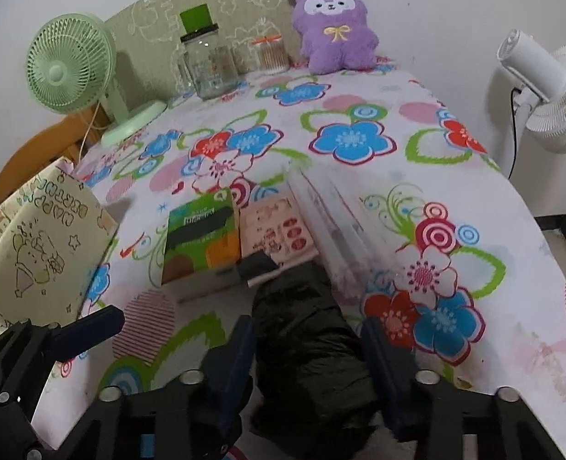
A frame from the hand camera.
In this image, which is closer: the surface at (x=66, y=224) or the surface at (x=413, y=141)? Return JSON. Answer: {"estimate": "surface at (x=66, y=224)"}
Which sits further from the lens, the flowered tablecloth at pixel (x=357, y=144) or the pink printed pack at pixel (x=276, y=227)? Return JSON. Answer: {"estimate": "flowered tablecloth"}
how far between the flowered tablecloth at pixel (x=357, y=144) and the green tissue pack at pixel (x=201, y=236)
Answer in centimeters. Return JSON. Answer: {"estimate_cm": 16.1}
